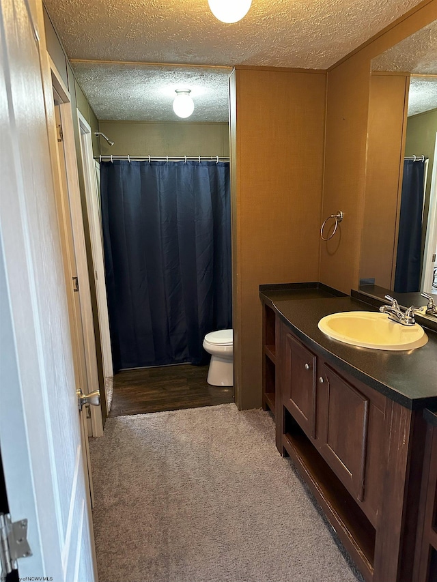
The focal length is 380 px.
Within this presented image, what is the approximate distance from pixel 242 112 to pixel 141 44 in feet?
2.39

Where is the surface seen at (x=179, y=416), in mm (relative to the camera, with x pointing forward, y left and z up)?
(2777, 285, -911)

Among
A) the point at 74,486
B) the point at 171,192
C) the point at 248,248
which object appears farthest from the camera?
the point at 171,192

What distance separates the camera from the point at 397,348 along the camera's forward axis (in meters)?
1.51

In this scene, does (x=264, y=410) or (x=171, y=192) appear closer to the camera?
(x=264, y=410)

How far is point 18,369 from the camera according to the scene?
0.50 meters

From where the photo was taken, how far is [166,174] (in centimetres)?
348

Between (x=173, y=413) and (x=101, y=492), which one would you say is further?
(x=173, y=413)

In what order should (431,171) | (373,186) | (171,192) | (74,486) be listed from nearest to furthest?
(74,486) < (431,171) < (373,186) < (171,192)

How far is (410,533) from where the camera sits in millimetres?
1240

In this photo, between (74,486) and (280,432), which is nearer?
(74,486)

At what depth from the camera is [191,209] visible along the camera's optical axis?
3.55 m

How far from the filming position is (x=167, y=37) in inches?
75.9

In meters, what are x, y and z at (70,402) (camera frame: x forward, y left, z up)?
(0.95, 0.37, -0.28)

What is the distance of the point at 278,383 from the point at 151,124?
8.60 ft

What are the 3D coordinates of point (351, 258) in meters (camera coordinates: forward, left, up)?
(2.38, -0.83, 0.20)

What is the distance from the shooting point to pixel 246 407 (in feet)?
9.31

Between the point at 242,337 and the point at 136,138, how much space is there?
84.5 inches

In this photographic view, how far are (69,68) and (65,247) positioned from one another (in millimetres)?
1471

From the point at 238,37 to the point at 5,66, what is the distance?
5.86 ft

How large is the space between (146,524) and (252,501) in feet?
1.77

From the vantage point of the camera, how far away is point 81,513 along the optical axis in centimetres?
98

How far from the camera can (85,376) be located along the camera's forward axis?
7.97ft
